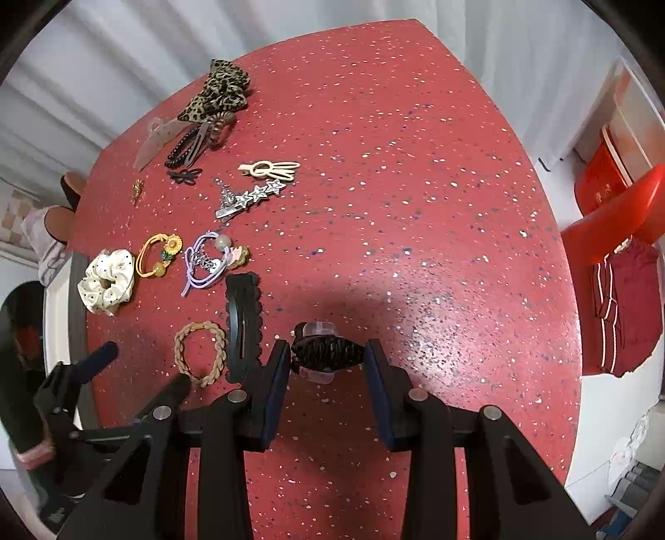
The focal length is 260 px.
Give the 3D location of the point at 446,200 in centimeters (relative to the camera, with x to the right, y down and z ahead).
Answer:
(8.9, -6.1, 16.7)

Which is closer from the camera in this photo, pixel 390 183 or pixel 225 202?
pixel 390 183

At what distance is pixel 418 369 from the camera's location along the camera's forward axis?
148 mm

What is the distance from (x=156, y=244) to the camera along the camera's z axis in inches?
9.12

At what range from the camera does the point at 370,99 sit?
0.671ft

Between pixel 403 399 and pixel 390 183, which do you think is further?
pixel 390 183

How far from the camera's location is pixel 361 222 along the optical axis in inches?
7.01

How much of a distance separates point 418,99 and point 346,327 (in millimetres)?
225

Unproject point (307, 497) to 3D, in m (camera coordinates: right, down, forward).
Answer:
(-0.013, 0.161, 0.143)

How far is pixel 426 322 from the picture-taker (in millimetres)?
154

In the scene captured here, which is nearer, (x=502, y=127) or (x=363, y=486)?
(x=363, y=486)

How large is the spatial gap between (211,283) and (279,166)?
0.112 meters

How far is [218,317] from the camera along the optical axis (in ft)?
0.626

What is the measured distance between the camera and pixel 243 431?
0.063 m

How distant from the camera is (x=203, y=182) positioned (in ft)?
0.755

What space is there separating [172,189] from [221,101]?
0.121 metres

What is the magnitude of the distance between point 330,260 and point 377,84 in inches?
8.05

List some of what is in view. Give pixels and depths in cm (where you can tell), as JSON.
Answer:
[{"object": "black clip", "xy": [243, 324], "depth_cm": 17.6}, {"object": "braided tie", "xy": [202, 353]}, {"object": "red chair", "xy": [615, 224]}]
